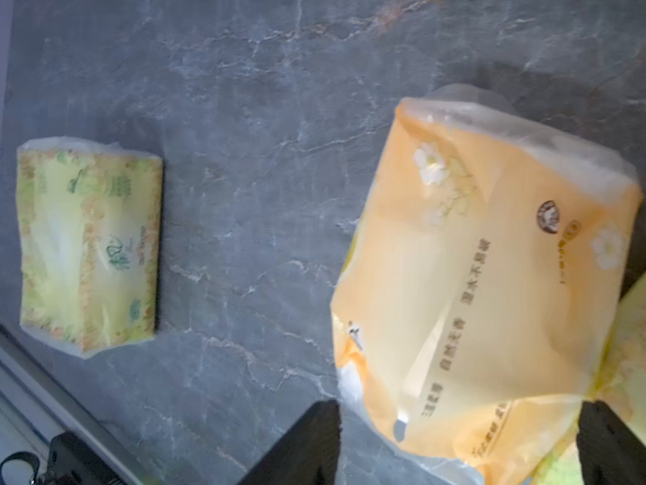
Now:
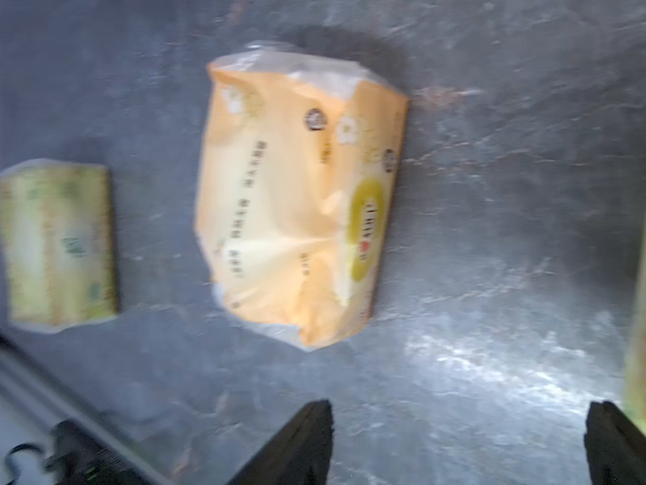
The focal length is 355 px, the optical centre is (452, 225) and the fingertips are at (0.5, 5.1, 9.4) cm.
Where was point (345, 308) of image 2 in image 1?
[525, 464]
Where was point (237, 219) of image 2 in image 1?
[448, 344]
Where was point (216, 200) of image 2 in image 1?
[384, 290]
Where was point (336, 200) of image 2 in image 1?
[583, 341]
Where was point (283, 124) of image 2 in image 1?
[511, 217]
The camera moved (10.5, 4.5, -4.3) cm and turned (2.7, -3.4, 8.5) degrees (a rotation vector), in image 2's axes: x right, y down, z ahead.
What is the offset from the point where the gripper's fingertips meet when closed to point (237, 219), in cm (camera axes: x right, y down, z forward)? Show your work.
In image 1: (448, 344)
Lens distortion: small
Without the rotation = (448, 344) rotated by (-2.7, 3.4, -8.5) degrees = (488, 361)
Parallax in x = 488 - 237 = 251 px
Pixels from centre = 488 - 452 = 36 px
Depth = (focal length * move right - pixels from centre * move ahead) / parallax = (355 * 10.5 - 36 * (-4.3)) / 251 = (3727.5 - (-154.8)) / 251 = 3882.3 / 251 = 15.5 cm
Right of the camera = (x - centre x) * depth / focal length = (237 - 452) * 15.5 / 355 = -9.4 cm
Down from the camera = (y - centre y) * depth / focal length = (219 - 225) * 15.5 / 355 = -0.3 cm
Offset = (right, down, depth) - fingertips = (-9.4, -0.3, 15.5) - (0.5, 5.1, 9.4) = (-9.9, -5.4, 6.1) cm
Between the fingers? no
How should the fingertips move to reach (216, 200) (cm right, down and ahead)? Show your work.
In image 1: (384, 290)
Lens distortion: small
Without the rotation = (384, 290) rotated by (-2.7, 3.4, -8.5) degrees = (417, 315)
Parallax in x = 417 - 216 = 201 px
Pixels from centre = 417 - 452 = -35 px
Depth = (focal length * move right - pixels from centre * move ahead) / parallax = (355 * 10.5 - (-35) * (-4.3)) / 201 = (3727.5 - 150.5) / 201 = 3577 / 201 = 17.8 cm
Right of the camera = (x - centre x) * depth / focal length = (216 - 452) * 17.8 / 355 = -11.8 cm
Down from the camera = (y - centre y) * depth / focal length = (200 - 225) * 17.8 / 355 = -1.3 cm
Offset = (right, down, depth) - fingertips = (-11.8, -1.3, 17.8) - (0.5, 5.1, 9.4) = (-12.3, -6.4, 8.4) cm
Between the fingers? no
